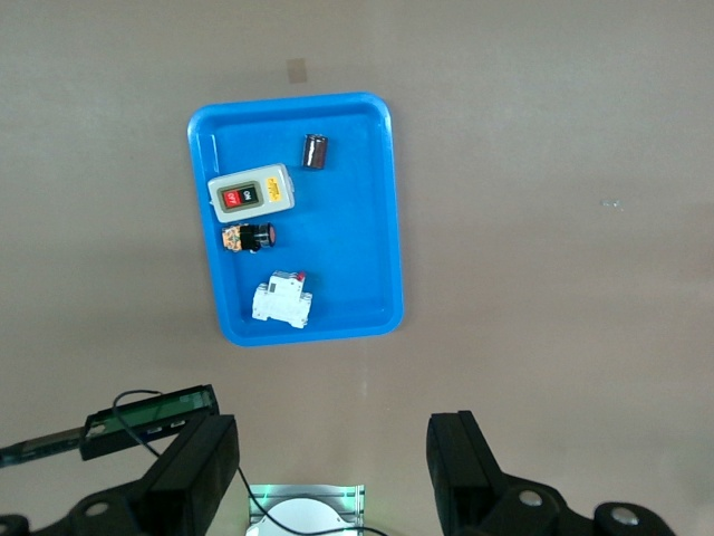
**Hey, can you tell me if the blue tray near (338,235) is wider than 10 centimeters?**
yes

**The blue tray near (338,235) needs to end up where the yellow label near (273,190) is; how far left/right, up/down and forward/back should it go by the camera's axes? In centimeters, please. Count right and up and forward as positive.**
-7.9, +5.1, -6.6

